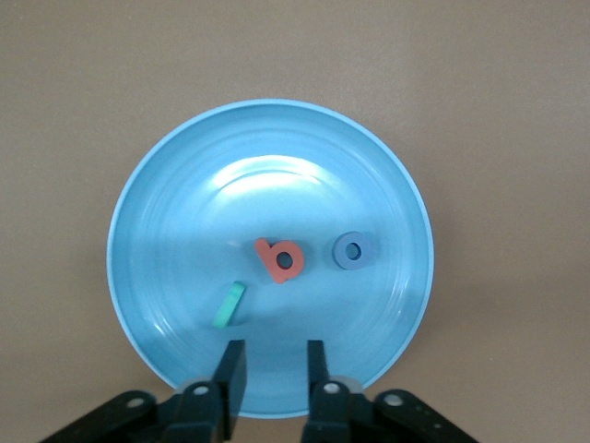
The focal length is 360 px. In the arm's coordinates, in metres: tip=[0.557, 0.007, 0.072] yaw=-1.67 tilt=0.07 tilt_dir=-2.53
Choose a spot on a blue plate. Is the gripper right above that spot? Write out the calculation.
Blue plate: at (167, 222)
Spot straight below the gripper: (277, 303)
Gap right in the image ≈ -0.067 m
Gap up in the image ≈ 0.057 m
Image right, in the arm's axes = (cos(yaw), sin(yaw)) = (cos(-1.67), sin(-1.67)) = (-0.099, -0.995)
Image up, in the arm's axes = (-sin(yaw), cos(yaw)) = (0.995, -0.099)
Move = gap right * image right + gap up * image up = -0.067 * (-0.099, -0.995) + 0.057 * (0.995, -0.099) = (0.063, 0.061) m
Goal = tip + move = (0.557, 0.007) + (0.063, 0.061) = (0.620, 0.068) m
Distance to move = sqrt(0.063^2 + 0.061^2) = 0.088 m
Lined up (within 0.02 m)? 0.088 >= 0.02, so no
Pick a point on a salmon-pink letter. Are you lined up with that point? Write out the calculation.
Salmon-pink letter: at (277, 260)
Spot straight below the gripper: (277, 303)
Gap right in the image ≈ 0.001 m
Gap up in the image ≈ 0.029 m
Image right, in the arm's axes = (cos(yaw), sin(yaw)) = (cos(-1.67), sin(-1.67)) = (-0.099, -0.995)
Image up, in the arm's axes = (-sin(yaw), cos(yaw)) = (0.995, -0.099)
Move = gap right * image right + gap up * image up = 0.001 * (-0.099, -0.995) + 0.029 * (0.995, -0.099) = (0.029, -0.004) m
Goal = tip + move = (0.557, 0.007) + (0.029, -0.004) = (0.586, 0.003) m
Distance to move = sqrt(0.029^2 + (-0.004)^2) = 0.029 m
Lined up (within 0.02 m)? 0.029 >= 0.02, so no
